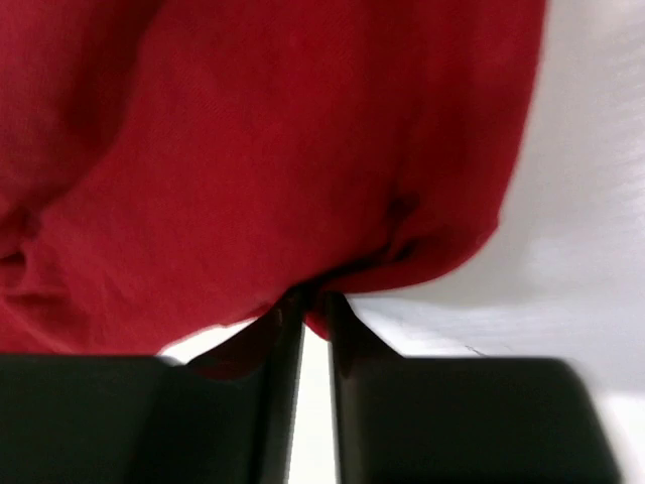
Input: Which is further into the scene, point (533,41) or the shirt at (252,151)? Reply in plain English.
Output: The farther one is the shirt at (252,151).
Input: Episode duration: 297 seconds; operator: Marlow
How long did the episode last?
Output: The episode lasted 297 seconds.
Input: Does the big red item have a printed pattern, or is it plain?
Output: It is plain, with no printed pattern.
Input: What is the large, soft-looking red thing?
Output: A piece of red fabric
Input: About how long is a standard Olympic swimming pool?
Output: 50 metres
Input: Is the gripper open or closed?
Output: The gripper is nearly closed, with its tips pinched together.
